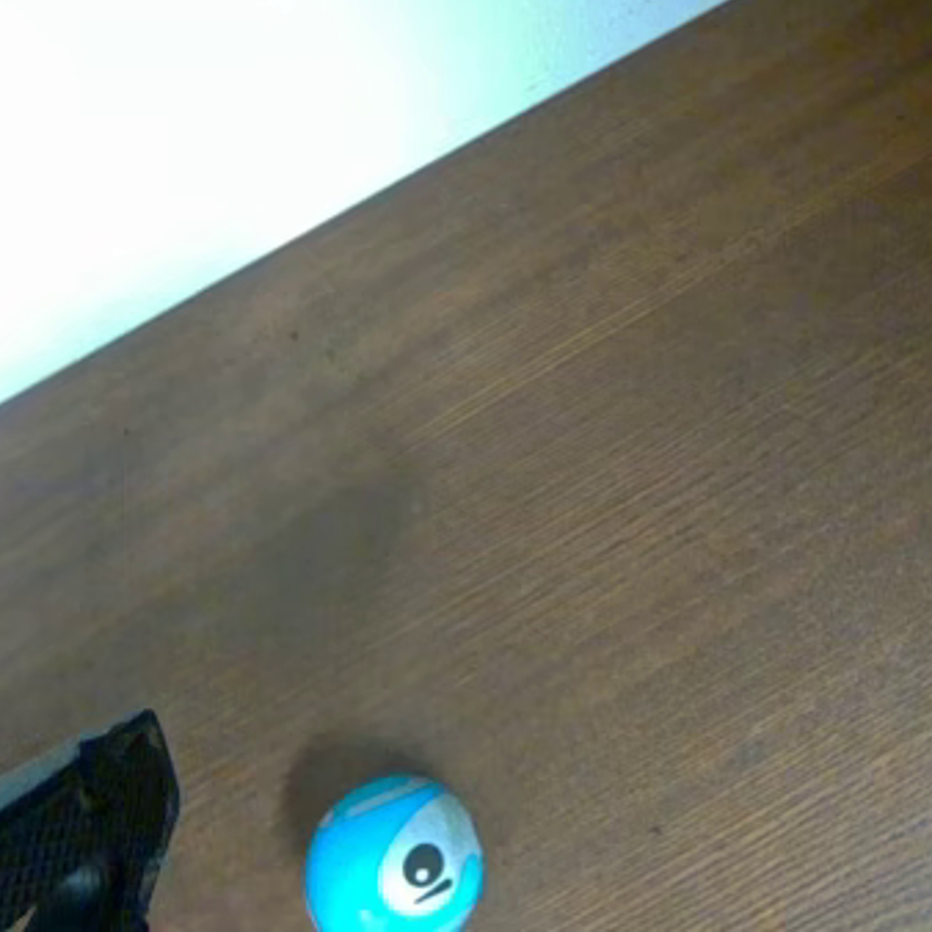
The straight-line distance between the gripper tips and the blue ball near x=398, y=864 is 22.2 centimetres.
